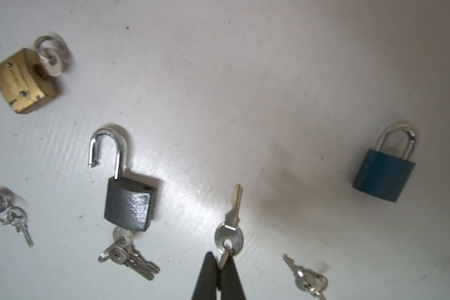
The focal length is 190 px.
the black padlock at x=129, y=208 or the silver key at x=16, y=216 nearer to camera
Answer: black padlock
